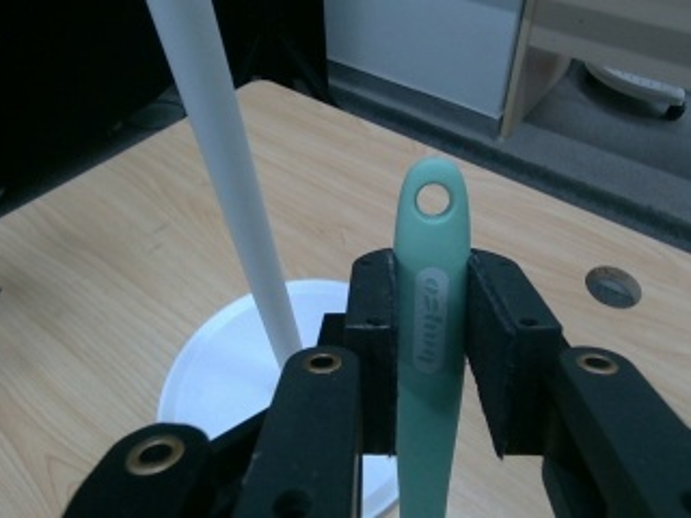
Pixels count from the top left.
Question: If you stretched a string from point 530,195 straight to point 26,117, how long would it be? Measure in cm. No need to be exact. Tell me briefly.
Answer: Taking depth into account, point 530,195 and point 26,117 are 143 cm apart.

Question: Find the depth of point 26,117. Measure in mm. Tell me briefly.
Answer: The camera sees point 26,117 at a depth of 1382 mm.

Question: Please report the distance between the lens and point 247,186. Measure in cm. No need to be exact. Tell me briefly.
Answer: In camera coordinates, point 247,186 has a depth of 20 cm.

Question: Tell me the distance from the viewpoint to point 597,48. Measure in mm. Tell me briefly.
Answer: The z-distance from the camera to point 597,48 is 1205 mm.

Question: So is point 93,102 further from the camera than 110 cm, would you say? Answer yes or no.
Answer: yes

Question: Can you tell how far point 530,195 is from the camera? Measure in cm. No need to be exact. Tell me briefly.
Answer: The camera sees point 530,195 at a depth of 49 cm.

